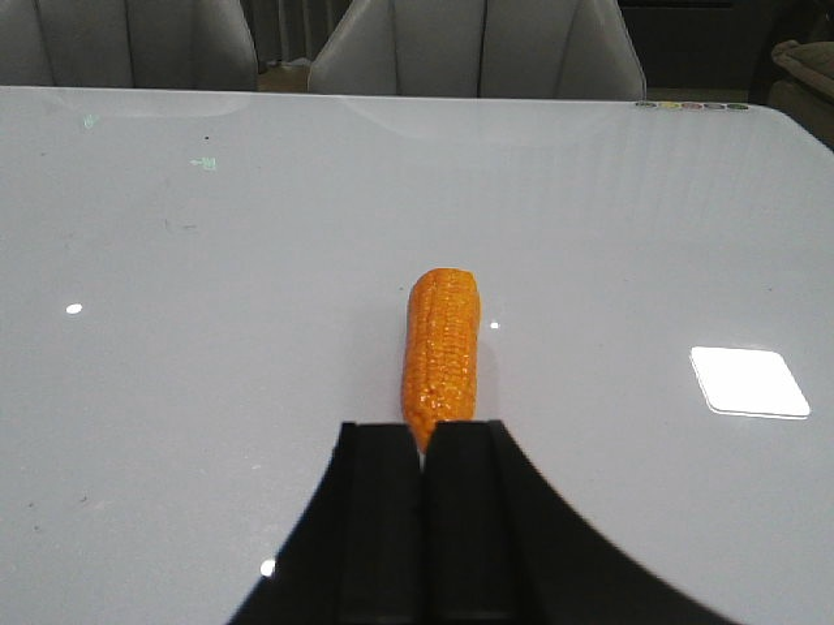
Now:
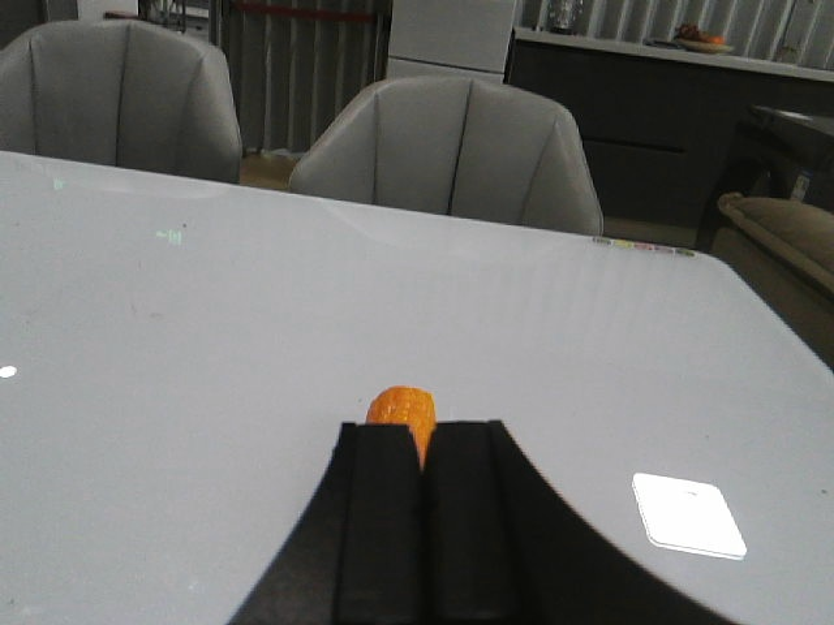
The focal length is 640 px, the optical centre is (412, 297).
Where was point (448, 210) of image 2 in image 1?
[478, 92]
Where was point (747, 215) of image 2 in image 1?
[804, 64]
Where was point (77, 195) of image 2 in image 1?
[98, 120]
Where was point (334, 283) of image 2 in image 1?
[364, 180]
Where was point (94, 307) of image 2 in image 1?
[129, 228]
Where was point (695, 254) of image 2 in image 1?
[749, 107]
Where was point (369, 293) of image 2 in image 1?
[401, 187]
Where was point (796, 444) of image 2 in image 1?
out of view
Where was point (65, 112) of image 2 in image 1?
[75, 38]
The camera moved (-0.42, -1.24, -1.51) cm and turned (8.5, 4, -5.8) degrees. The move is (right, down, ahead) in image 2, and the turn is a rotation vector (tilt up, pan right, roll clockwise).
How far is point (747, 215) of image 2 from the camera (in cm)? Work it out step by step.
Match in image 1: (804, 64)
Lens distortion: small
Corrected for the turn = (804, 64) rotated by (-8.5, -4, 5.8) degrees = (747, 208)
Disparity in y = 208 − 215 = -7 px, too small to triangulate
Estimated depth ≈ 163.0 cm
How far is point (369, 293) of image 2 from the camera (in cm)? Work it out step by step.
Match in image 1: (401, 187)
Lens distortion: small
Corrected for the turn = (401, 187) rotated by (-8.5, -4, 5.8) degrees = (363, 280)
Disparity in y = 280 − 293 = -13 px
Pixels from centre = 280 − 297 = -17 px
Depth = (focal length × move down − pixels from centre × move ahead) / disparity = (640 × (-1.24) − (-17) × (-1.51)) / (-13) = (-793.6 − 25.67) / (-13) = -819.27 / (-13) = 63.0 cm
